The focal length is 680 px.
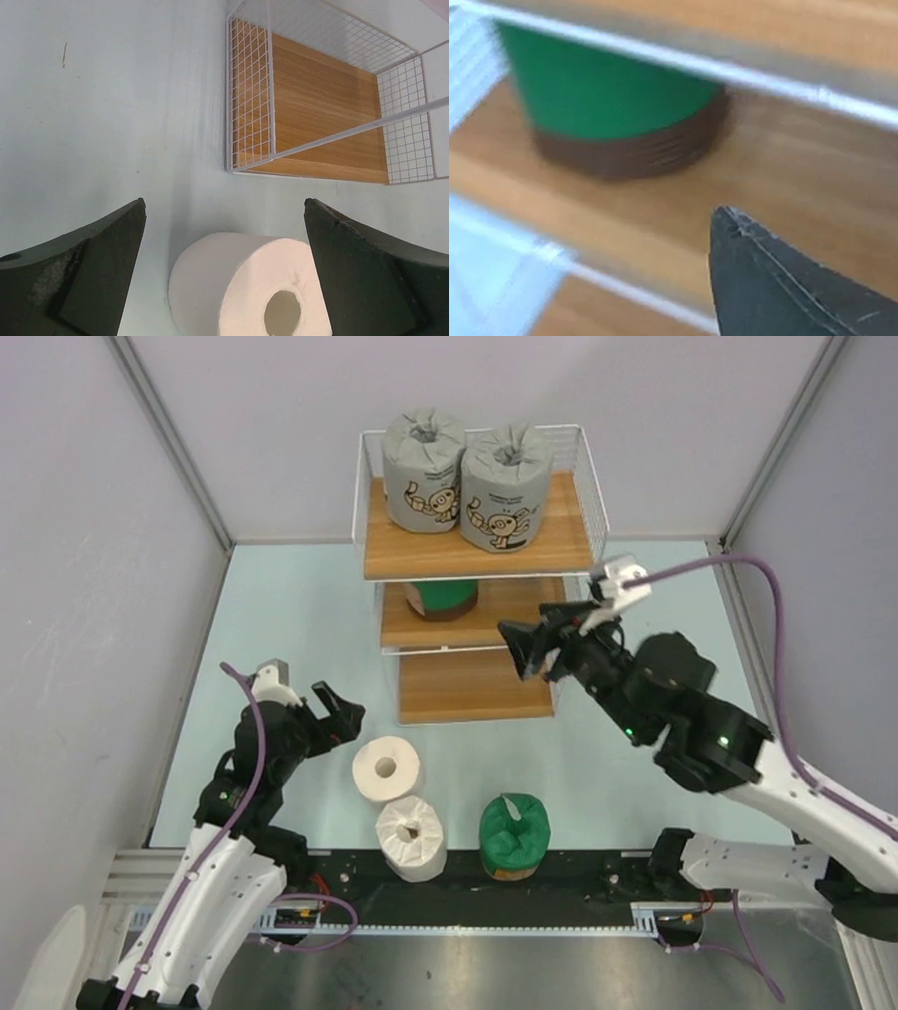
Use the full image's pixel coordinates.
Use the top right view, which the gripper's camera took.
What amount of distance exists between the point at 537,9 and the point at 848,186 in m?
0.20

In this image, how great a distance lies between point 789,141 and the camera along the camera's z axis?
14.26 inches

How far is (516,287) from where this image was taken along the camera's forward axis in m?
0.60

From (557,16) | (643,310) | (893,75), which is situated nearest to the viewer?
(893,75)

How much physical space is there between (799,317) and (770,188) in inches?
10.07

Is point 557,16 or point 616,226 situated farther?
point 616,226

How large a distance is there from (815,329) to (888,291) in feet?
0.77

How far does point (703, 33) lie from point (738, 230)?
67 millimetres

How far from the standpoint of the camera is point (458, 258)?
60.9cm

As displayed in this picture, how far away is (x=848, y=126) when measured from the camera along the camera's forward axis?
14.37 inches

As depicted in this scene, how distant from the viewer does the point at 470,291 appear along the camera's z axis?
1.954ft

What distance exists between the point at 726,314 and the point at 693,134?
21.3cm

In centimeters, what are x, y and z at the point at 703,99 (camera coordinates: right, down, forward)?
(1.4, -3.3, 33.2)

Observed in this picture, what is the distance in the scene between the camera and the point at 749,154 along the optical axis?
0.36 metres

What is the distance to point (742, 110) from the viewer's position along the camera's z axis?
37.7 centimetres

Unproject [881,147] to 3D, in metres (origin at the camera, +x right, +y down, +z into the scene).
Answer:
(0.102, -0.011, 0.356)

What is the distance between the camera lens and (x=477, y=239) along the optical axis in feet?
2.09

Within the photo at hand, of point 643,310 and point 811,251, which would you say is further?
point 643,310

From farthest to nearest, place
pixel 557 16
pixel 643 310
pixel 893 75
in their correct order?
pixel 643 310 → pixel 557 16 → pixel 893 75

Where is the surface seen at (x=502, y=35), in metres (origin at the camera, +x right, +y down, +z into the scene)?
(-0.078, -0.060, 0.301)

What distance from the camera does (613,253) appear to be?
13.03 inches

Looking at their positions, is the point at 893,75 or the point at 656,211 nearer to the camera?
the point at 893,75

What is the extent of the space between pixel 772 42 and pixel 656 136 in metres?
0.17
